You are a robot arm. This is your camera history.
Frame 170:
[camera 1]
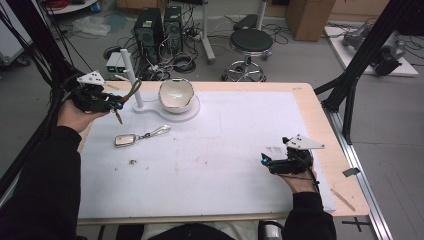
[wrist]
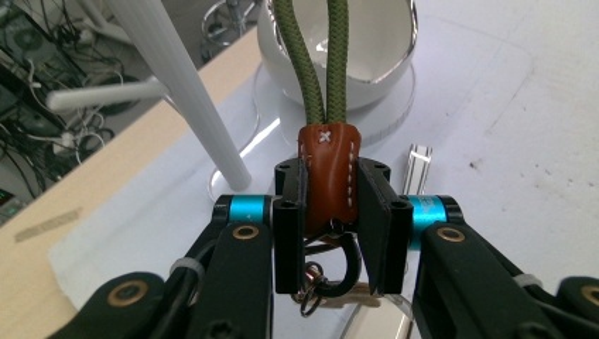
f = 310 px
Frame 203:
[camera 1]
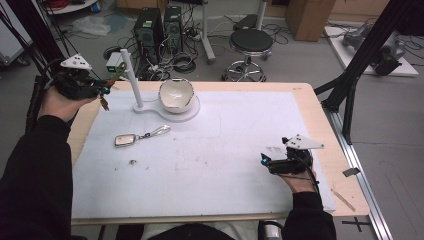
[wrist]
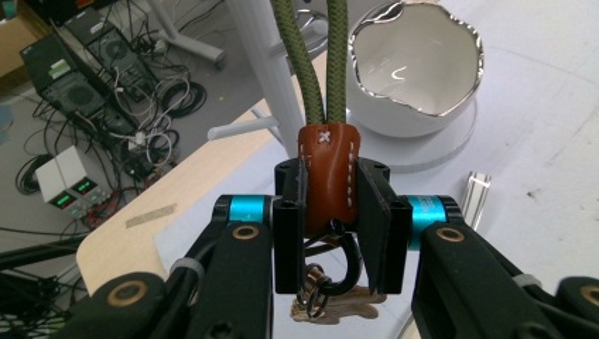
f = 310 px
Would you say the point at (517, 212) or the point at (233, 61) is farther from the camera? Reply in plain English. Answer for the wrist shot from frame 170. It's the point at (233, 61).
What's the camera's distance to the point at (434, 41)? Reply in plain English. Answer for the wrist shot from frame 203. Depth: 31.3 centimetres.
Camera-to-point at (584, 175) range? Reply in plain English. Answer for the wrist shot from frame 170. 24.8 centimetres, roughly.
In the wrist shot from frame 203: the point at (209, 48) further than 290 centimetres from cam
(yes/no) no
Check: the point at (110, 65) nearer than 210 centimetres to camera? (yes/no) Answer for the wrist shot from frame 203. yes
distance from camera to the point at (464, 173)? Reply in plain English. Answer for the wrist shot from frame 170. I'd estimate 26.2 centimetres.
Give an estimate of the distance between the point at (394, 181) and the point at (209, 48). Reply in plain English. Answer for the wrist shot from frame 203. My estimate is 146.3 centimetres.
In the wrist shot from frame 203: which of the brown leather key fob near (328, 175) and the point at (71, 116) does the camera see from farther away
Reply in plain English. That's the point at (71, 116).
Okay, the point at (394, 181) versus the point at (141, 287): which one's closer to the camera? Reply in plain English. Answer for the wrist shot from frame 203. Closer: the point at (141, 287)
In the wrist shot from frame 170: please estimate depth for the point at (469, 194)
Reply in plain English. The point at (469, 194) sits about 25.2 centimetres away.
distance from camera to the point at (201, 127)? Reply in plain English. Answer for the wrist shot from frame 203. I'd say 132.7 centimetres.
